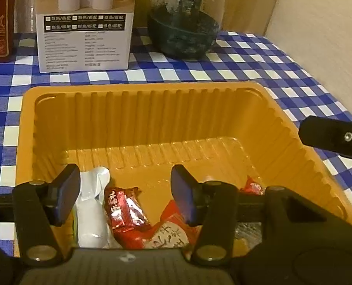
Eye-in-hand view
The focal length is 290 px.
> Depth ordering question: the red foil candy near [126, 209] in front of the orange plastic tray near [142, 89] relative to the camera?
Yes.
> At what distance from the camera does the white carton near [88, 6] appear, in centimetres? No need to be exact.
33 cm.
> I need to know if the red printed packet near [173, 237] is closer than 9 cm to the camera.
No.
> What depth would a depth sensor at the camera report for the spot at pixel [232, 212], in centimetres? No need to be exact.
9 cm.
